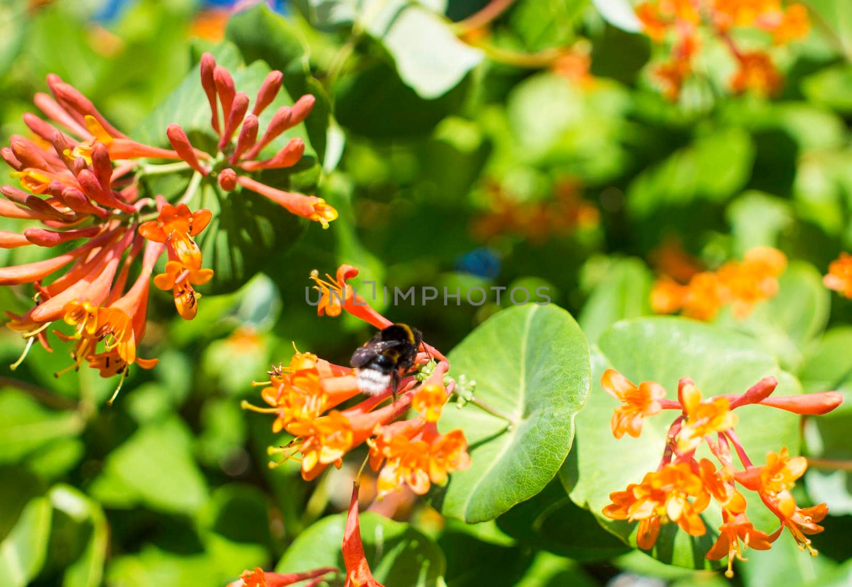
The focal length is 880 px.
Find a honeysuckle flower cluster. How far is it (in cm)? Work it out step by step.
Location: (706, 476)
Opposite edges: (611, 425), (826, 514)
Apparent size = sqrt((826 - 611)**2 + (514 - 425)**2) = 233 px
Real size ~ 4.5 cm
Distance from the camera = focal length * real size / apparent size = 880 * 4.5 / 233 = 17.0 cm
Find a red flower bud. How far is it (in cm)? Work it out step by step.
Location: (807, 403)
Opposite edges: (761, 404), (843, 400)
Apparent size = sqrt((843 - 761)**2 + (404 - 400)**2) = 82 px
Real size ~ 1.7 cm
Distance from the camera = focal length * real size / apparent size = 880 * 1.7 / 82 = 18.2 cm
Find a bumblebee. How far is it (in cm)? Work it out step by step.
Location: (386, 358)
Opposite edges: (358, 388), (413, 328)
Apparent size = sqrt((413 - 358)**2 + (388 - 328)**2) = 81 px
Real size ~ 1.6 cm
Distance from the camera = focal length * real size / apparent size = 880 * 1.6 / 81 = 17.4 cm
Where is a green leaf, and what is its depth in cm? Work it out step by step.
Location: (645, 452)
Opposite edges: (606, 527), (728, 332)
Apparent size = sqrt((728 - 606)**2 + (527 - 332)**2) = 230 px
Real size ~ 5.3 cm
Distance from the camera = focal length * real size / apparent size = 880 * 5.3 / 230 = 20.3 cm
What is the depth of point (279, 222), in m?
0.206
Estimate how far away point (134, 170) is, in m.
0.209
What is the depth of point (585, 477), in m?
0.191
